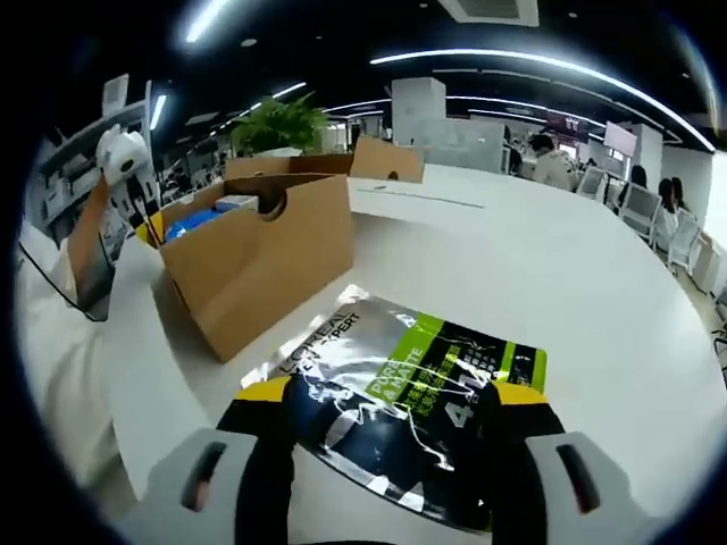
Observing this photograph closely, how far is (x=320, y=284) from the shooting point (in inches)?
8.06

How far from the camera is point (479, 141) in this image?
903mm

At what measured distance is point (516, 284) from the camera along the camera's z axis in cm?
20.6

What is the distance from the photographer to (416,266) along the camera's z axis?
0.777ft

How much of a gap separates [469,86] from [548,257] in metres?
5.72

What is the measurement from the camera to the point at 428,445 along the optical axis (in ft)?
0.31

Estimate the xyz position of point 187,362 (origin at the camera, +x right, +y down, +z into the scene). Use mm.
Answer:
(-152, 67, 131)

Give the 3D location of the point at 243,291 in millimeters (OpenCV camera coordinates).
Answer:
(-91, 9, 137)

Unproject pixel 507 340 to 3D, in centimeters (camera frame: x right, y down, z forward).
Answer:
(8.8, 4.5, 15.0)

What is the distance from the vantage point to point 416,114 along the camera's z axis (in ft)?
14.00

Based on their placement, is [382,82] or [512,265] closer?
[512,265]

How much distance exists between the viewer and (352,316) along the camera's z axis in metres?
0.17

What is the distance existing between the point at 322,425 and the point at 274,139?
0.83m

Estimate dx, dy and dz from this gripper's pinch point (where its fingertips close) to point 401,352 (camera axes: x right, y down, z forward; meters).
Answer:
(0.000, -0.008, 0.017)

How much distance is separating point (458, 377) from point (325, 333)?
0.09 metres

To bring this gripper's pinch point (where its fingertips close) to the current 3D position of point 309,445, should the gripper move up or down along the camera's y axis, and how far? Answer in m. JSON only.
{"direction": "down", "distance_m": 0.029}

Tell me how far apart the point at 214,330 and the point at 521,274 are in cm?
27.3

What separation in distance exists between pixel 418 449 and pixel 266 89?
5.49 meters

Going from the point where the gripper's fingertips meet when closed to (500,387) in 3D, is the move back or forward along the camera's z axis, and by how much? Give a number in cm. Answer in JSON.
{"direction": "back", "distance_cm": 3.6}

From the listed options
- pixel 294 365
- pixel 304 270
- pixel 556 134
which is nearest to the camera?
pixel 294 365

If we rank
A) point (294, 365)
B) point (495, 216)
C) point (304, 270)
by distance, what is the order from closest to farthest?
point (294, 365) → point (304, 270) → point (495, 216)

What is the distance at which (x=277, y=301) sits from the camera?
166 millimetres

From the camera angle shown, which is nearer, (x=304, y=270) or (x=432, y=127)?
(x=304, y=270)

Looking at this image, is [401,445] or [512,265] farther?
[512,265]

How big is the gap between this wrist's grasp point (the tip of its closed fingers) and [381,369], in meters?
0.01

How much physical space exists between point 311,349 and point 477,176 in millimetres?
803

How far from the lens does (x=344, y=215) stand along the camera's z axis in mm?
204
